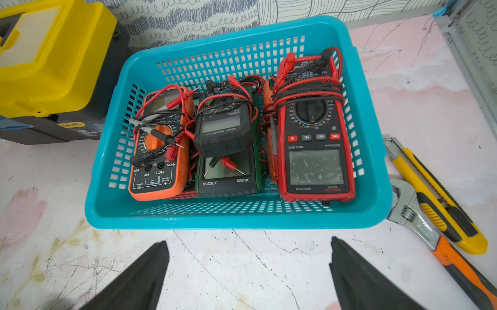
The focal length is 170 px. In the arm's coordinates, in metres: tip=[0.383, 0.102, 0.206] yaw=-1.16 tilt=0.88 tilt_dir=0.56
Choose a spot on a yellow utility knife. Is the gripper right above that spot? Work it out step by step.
Yellow utility knife: at (446, 213)
Where the gripper would land: (267, 239)
Error right in the image ≈ 0.231 m
Error up in the image ≈ 0.031 m
Image right, in the arm's axes = (cos(yaw), sin(yaw)) = (cos(-1.16), sin(-1.16)) = (0.399, -0.917)
Image up, in the arm's axes = (-sin(yaw), cos(yaw)) = (0.917, 0.399)
Move = error right × image right + error up × image up = 0.231 × (0.399, -0.917) + 0.031 × (0.917, 0.399) = (0.121, -0.199) m
Goal = tip + move = (0.383, 0.102) + (0.121, -0.199) = (0.504, -0.097) m
Distance to move = √(0.121² + (-0.199)²) = 0.233 m
Lined up (within 0.02 m)? 0.233 ≥ 0.02, so no
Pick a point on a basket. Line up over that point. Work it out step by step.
Basket: at (247, 52)
Where the gripper would land: (267, 239)
Error right in the image ≈ -0.017 m
Error up in the image ≈ 0.261 m
Image right, in the arm's axes = (cos(yaw), sin(yaw)) = (cos(-1.16), sin(-1.16)) = (0.399, -0.917)
Image up, in the arm's axes = (-sin(yaw), cos(yaw)) = (0.917, 0.399)
Move = error right × image right + error up × image up = -0.017 × (0.399, -0.917) + 0.261 × (0.917, 0.399) = (0.233, 0.120) m
Goal = tip + move = (0.383, 0.102) + (0.233, 0.120) = (0.616, 0.222) m
Distance to move = √(0.233² + 0.120²) = 0.262 m
Lined up before the move (within 0.02 m)? 0.262 ≥ 0.02, so no
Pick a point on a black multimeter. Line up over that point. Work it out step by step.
Black multimeter: at (223, 131)
Where the gripper would land: (267, 239)
Error right in the image ≈ -0.036 m
Error up in the image ≈ 0.104 m
Image right, in the arm's axes = (cos(yaw), sin(yaw)) = (cos(-1.16), sin(-1.16)) = (0.399, -0.917)
Image up, in the arm's axes = (-sin(yaw), cos(yaw)) = (0.917, 0.399)
Move = error right × image right + error up × image up = -0.036 × (0.399, -0.917) + 0.104 × (0.917, 0.399) = (0.081, 0.075) m
Goal = tip + move = (0.383, 0.102) + (0.081, 0.075) = (0.464, 0.177) m
Distance to move = √(0.081² + 0.075²) = 0.110 m
Lined up before the move (within 0.02 m)? 0.110 ≥ 0.02, so no
